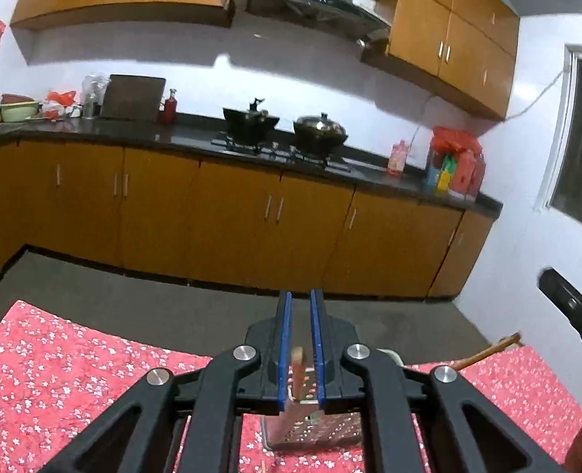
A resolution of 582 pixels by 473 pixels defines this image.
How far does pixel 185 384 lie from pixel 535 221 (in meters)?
2.03

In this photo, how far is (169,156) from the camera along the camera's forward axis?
3.796 ft

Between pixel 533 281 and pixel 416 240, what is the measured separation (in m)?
0.87

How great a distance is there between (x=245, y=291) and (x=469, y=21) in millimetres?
2321

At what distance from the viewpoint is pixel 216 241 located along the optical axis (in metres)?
1.39

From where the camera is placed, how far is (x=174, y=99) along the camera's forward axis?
4.869 feet

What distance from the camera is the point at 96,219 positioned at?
1211mm

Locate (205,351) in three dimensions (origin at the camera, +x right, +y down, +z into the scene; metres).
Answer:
(-0.377, 0.503, 1.124)

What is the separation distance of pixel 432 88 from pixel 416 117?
0.26 m

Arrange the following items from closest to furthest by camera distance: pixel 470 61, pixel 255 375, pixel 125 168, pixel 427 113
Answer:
pixel 255 375
pixel 125 168
pixel 470 61
pixel 427 113

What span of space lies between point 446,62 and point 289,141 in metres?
1.17

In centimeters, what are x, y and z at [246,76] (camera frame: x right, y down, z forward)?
(-28.6, -99.8, 154.9)

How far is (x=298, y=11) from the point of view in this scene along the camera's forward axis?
1.22 m

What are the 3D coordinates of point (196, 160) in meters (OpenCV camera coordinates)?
(-0.431, -0.340, 1.192)

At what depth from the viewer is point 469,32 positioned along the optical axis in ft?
4.03

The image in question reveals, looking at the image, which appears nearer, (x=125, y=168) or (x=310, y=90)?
(x=125, y=168)

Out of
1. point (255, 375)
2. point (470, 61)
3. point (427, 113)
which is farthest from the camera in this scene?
point (427, 113)

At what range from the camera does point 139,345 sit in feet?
1.19

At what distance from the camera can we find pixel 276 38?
1467mm

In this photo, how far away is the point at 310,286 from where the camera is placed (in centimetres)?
161.2

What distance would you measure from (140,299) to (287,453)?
1.26 metres

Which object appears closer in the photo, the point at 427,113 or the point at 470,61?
the point at 470,61
